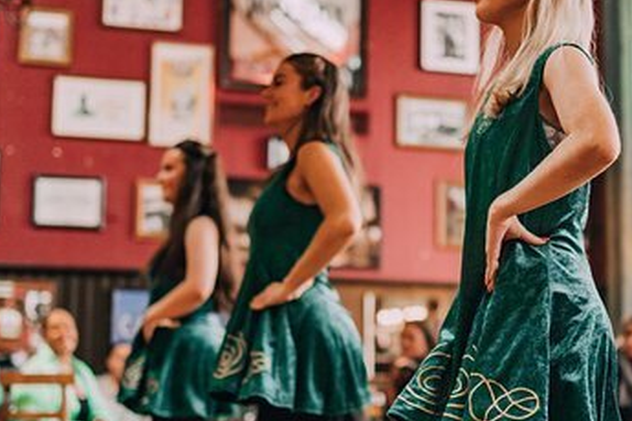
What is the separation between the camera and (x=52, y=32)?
781cm

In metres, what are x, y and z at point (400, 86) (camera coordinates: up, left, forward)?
(0.81, -0.56, 8.10)

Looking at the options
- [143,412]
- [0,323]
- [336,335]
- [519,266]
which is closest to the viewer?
[519,266]

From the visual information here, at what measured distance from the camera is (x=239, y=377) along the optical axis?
2591mm

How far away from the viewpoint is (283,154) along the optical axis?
795 centimetres

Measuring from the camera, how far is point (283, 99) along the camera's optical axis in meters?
2.76

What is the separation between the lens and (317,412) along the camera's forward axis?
252 centimetres

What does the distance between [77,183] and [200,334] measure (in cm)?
449

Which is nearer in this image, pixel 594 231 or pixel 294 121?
pixel 294 121

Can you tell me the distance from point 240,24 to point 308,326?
5552 mm

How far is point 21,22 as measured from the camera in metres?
7.77

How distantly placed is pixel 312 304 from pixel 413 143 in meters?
5.41

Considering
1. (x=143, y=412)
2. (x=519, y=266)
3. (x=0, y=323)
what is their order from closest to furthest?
1. (x=519, y=266)
2. (x=143, y=412)
3. (x=0, y=323)

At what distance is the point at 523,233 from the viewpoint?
5.37 ft

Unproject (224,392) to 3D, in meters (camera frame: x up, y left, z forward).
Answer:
(-0.39, 0.19, 2.61)

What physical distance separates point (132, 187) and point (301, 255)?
516cm

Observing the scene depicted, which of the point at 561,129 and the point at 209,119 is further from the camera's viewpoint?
the point at 209,119

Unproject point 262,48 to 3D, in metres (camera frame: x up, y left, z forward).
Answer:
(1.03, 0.34, 7.96)

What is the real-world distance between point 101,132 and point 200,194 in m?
4.48

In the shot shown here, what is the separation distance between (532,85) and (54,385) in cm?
452

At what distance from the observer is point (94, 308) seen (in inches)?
294

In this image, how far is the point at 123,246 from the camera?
25.1 ft

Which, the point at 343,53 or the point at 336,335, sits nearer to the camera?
the point at 336,335
